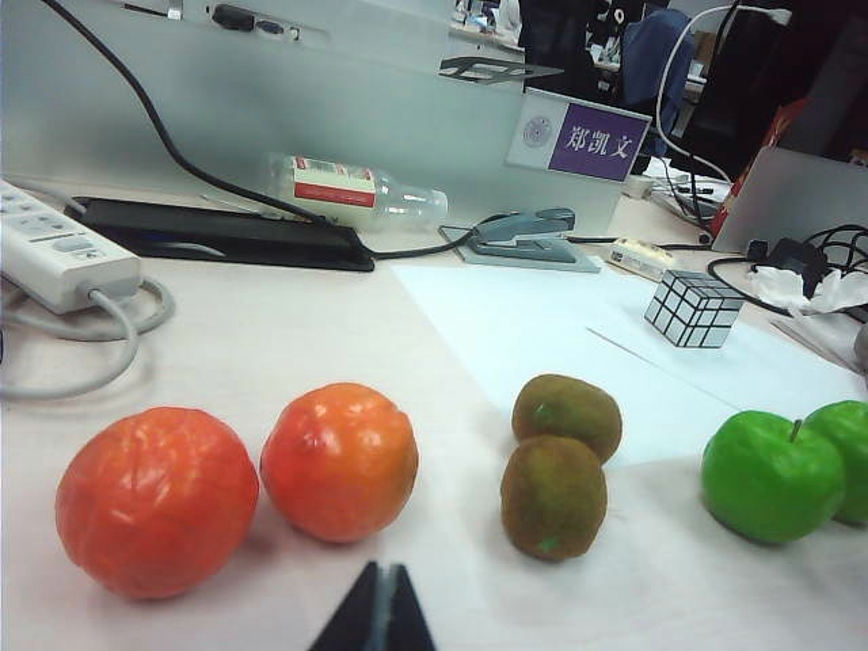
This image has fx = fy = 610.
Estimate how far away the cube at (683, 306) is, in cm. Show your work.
Actual size ≈ 8.3 cm
Opposite edges: (654, 292), (730, 330)
Apparent size = √((730 − 654)² + (330 − 292)²) = 85 px
Distance = focal length × actual size / apparent size = 610 × 8.3 / 85 = 59.6 cm
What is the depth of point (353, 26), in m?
0.734
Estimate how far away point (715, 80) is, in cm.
102.3
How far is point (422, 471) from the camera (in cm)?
37.3
